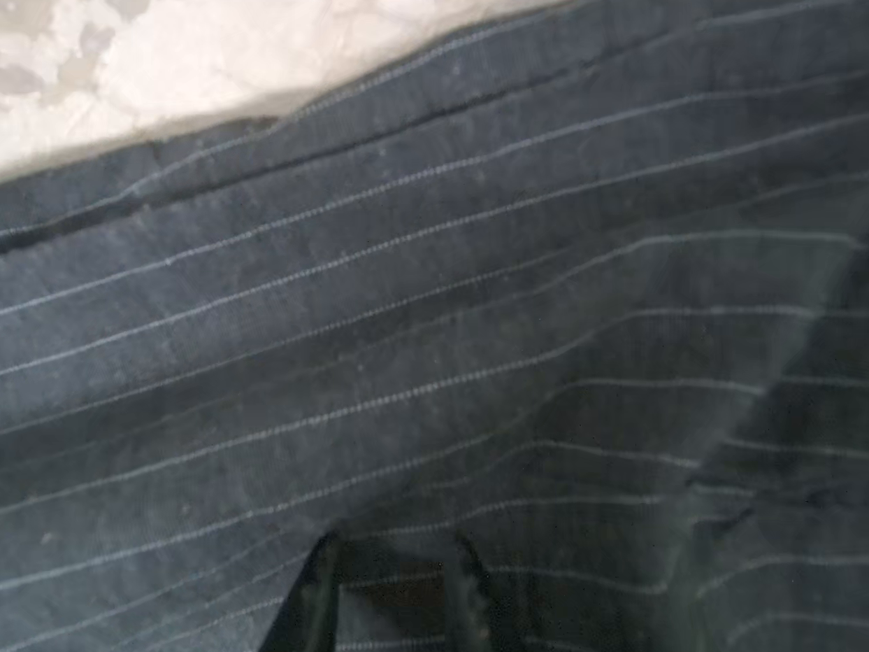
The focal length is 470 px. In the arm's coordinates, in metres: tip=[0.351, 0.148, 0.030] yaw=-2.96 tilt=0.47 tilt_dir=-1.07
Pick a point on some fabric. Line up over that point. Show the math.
Fabric: pixel (709, 189)
Spot straight below the gripper: (386, 574)
Offset right in the image ≈ 0.061 m
Offset up in the image ≈ 0.071 m
Image right, in the arm's axes = (cos(yaw), sin(yaw)) = (cos(-2.96), sin(-2.96)) = (-0.984, -0.181)
Image up, in the arm's axes = (-sin(yaw), cos(yaw)) = (0.181, -0.984)
Move = offset right × image right + offset up × image up = 0.061 × (-0.984, -0.181) + 0.071 × (0.181, -0.984) = (-0.047, -0.081) m
Target = tip + move = (0.351, 0.148) + (-0.047, -0.081) = (0.304, 0.067) m
Distance to move = √((-0.047)² + (-0.081)²) = 0.094 m
Lined up already (within 0.02 m)? 0.094 ≥ 0.02, so no
